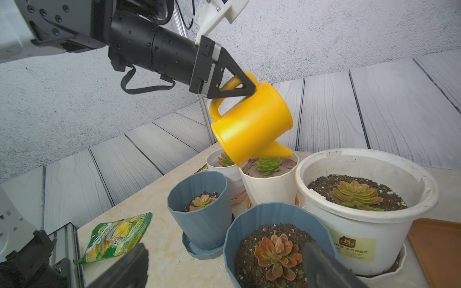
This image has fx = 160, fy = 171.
Fingertips to the large round white pot located at <368, 234>, what's the distance?
about 21.5 centimetres

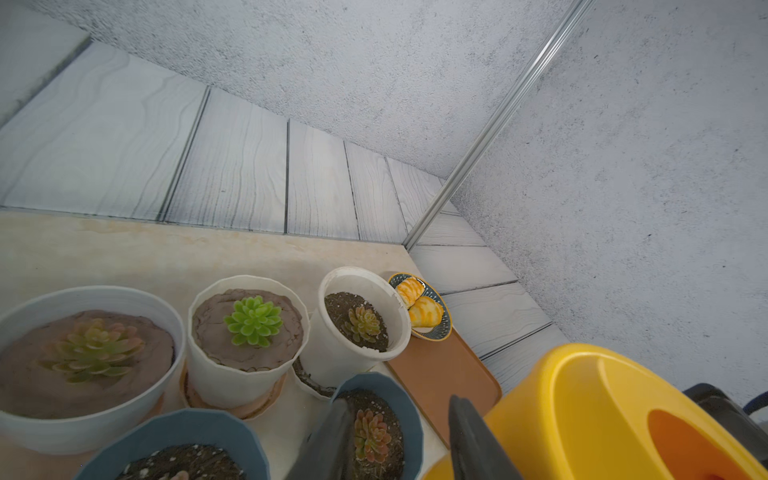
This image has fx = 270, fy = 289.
Fingertips to the succulent located at <254, 322>, what's the distance?
about 28.5 centimetres

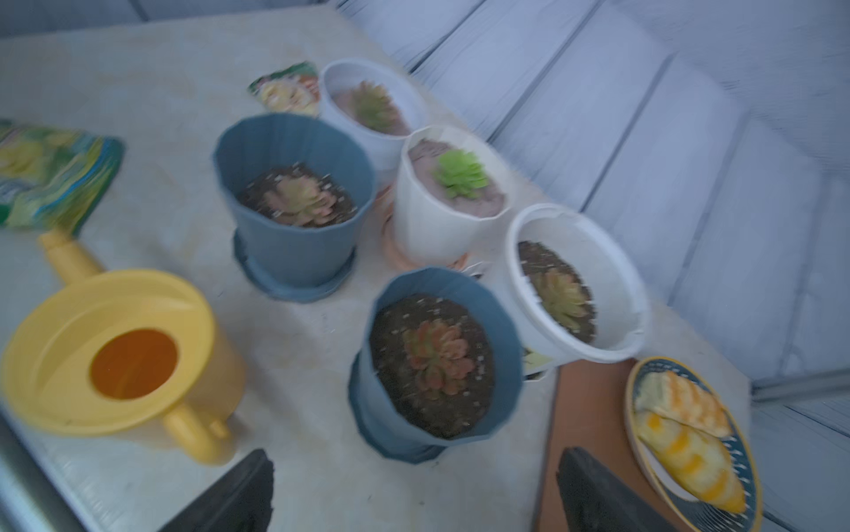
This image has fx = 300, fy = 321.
Fingertips to the yellow watering can located at <122, 361>, what's the distance?
about 21.3 centimetres

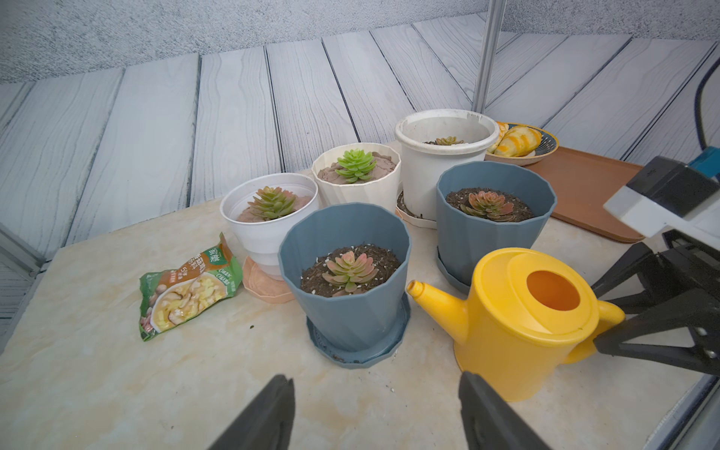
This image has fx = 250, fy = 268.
Fingertips to the small white pot located at <261, 236>, what's the distance?
about 26.1 centimetres

